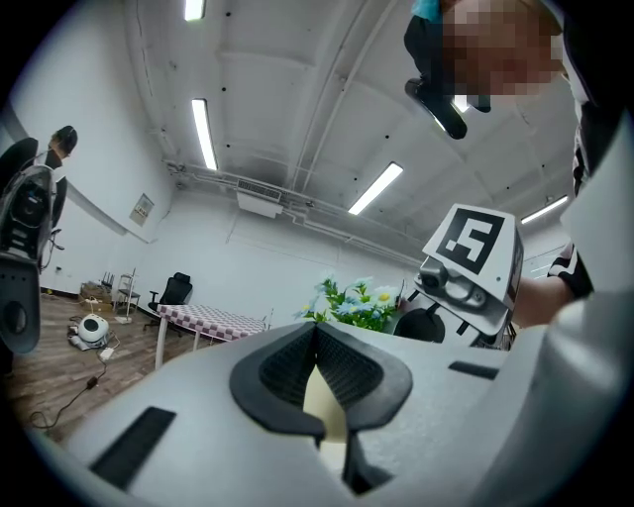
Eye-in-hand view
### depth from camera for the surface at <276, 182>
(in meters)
3.24

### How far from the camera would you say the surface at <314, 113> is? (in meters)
1.61

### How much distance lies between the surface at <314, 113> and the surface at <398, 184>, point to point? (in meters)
2.28

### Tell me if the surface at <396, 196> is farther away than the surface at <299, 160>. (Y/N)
Y

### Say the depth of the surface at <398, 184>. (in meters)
2.90

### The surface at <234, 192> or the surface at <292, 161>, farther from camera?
surface at <234, 192>

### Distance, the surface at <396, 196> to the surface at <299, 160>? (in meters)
2.39

